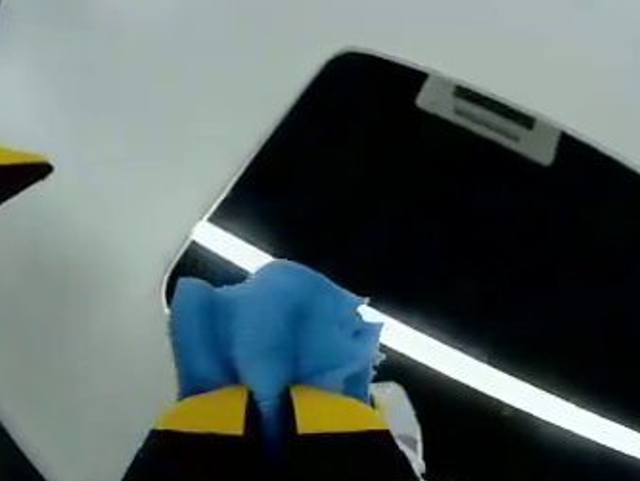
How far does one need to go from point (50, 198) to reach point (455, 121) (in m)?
0.212

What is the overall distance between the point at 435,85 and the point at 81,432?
0.739ft

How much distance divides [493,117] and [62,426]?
0.237m

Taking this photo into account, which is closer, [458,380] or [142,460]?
[142,460]

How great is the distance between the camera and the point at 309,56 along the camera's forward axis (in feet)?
0.670

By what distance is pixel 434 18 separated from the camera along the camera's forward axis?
20.9 centimetres

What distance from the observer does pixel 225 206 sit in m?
0.166

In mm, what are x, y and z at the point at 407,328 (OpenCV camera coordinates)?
(32, 31, 140)

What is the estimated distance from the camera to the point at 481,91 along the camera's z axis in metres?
0.177

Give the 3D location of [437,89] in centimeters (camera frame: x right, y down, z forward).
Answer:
(5.9, -7.1, 18.0)

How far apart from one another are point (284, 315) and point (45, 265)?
136 mm

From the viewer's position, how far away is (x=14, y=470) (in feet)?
0.408

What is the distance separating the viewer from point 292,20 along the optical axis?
0.719 ft

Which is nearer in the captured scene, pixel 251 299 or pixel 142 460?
pixel 142 460

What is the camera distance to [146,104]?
0.669ft

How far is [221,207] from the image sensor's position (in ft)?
0.545

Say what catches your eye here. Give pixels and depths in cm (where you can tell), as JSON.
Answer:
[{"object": "bunched blue cleaning cloth", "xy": [265, 328], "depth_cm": 11.2}, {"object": "round white table", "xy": [186, 29], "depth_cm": 22.9}, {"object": "dark rectangular mirror", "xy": [476, 267]}]

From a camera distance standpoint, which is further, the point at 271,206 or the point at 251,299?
the point at 271,206
